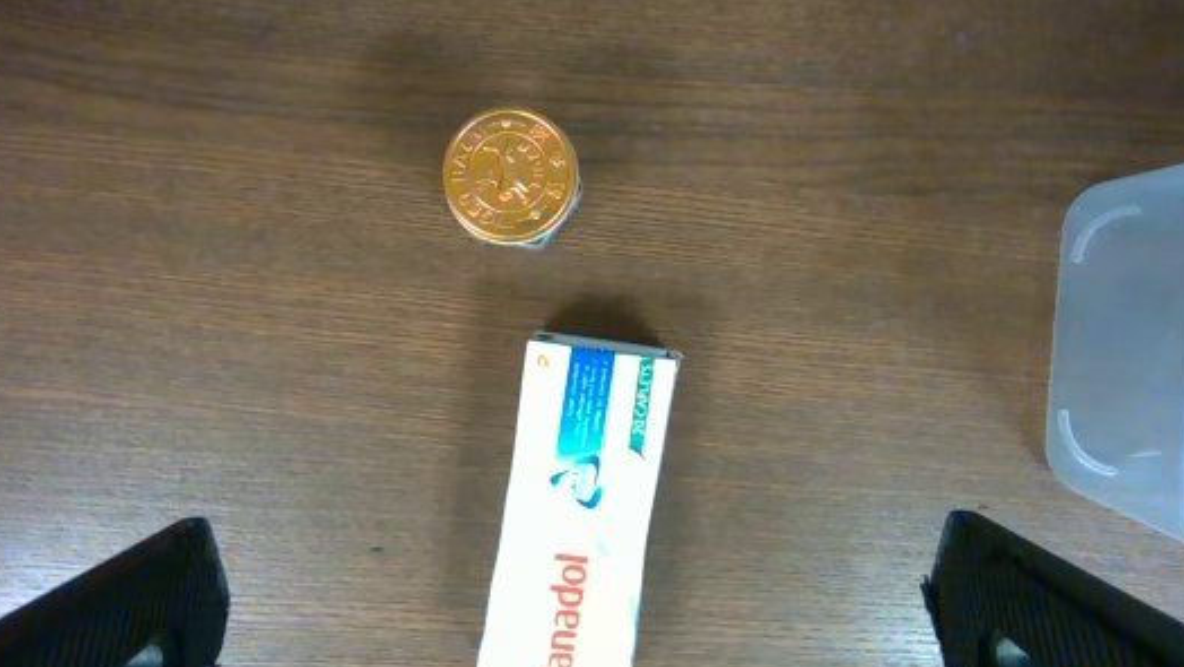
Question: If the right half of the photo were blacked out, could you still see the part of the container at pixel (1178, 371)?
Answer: No.

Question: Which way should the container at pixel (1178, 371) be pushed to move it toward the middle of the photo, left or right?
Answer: Left.

